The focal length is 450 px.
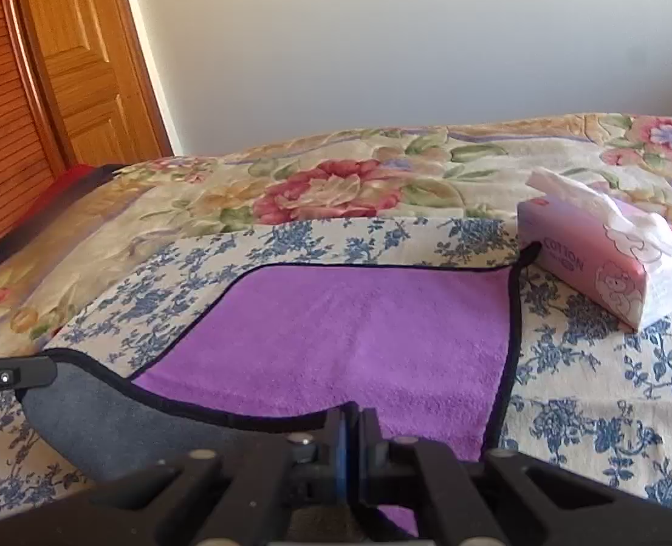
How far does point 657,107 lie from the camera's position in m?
1.21

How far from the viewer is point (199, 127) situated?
197.0cm

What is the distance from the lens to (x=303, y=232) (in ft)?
1.83

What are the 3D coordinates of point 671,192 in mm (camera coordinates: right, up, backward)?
(474, 128, -505)

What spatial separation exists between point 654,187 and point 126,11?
6.892 feet

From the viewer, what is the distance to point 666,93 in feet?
3.83

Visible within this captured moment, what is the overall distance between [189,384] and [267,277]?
16.2cm

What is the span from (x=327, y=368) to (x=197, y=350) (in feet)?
0.41

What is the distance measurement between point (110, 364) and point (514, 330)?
1.197ft

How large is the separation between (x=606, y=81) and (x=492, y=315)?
1.42m

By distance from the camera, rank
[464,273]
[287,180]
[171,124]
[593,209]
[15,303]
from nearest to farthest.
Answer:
[593,209], [464,273], [15,303], [287,180], [171,124]

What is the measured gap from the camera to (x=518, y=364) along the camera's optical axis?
0.947 ft

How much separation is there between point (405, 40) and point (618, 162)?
3.589ft

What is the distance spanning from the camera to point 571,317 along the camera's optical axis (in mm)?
317

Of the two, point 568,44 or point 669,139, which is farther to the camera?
point 568,44

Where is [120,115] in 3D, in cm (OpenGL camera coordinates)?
(-94.1, 70.7, -172.8)

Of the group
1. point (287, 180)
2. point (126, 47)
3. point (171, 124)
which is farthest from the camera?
point (171, 124)

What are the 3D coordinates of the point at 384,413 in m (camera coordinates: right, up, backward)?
(0.030, -0.088, -0.272)

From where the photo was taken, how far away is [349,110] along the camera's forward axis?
1691 mm

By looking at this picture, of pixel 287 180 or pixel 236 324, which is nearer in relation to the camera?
pixel 236 324

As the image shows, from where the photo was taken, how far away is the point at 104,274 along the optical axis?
25.56 inches

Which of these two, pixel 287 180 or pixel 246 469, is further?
pixel 287 180

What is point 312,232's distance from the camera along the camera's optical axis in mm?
554
